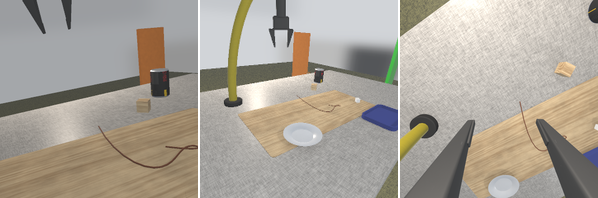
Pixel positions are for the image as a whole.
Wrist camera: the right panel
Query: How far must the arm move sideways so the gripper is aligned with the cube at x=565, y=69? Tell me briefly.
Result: Roughly 0.216 m to the right.
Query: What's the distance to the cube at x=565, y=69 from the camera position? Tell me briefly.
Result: 0.356 m.
